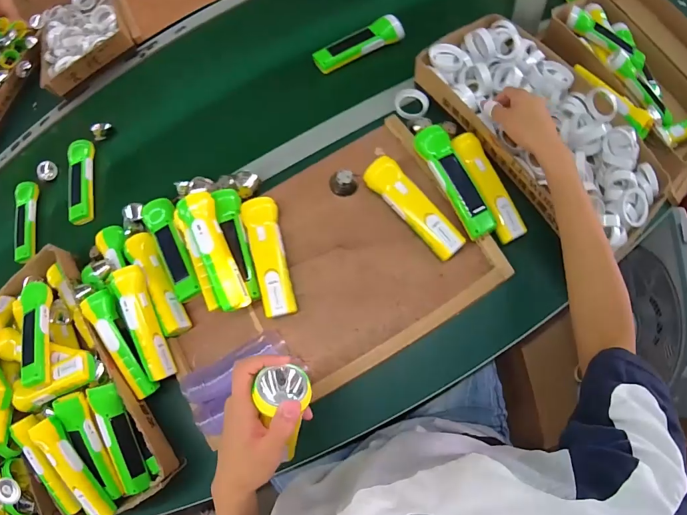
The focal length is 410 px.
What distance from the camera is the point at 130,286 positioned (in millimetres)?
507

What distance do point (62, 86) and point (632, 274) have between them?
1.27 meters

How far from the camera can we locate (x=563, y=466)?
0.23 meters

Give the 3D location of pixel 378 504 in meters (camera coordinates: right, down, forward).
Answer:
(0.035, 0.187, 0.274)

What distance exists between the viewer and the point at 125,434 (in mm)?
458

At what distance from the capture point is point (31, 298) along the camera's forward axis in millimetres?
462

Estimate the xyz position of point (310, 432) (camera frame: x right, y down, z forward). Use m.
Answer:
(-0.042, 0.257, 0.565)

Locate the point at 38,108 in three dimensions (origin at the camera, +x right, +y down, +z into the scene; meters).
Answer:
(-0.731, -0.381, 0.758)

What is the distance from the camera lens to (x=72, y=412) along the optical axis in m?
0.42

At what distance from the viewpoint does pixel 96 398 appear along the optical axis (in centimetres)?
44.9

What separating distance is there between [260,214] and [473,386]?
44.1cm

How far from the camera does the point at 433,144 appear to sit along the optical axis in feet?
1.83

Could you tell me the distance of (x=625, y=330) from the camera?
379 millimetres

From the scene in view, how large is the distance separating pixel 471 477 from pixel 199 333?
424mm

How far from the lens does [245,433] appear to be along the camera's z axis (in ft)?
1.11

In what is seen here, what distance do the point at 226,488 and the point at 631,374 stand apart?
40.3 centimetres

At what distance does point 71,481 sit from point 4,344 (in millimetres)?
227

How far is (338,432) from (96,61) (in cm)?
86.3
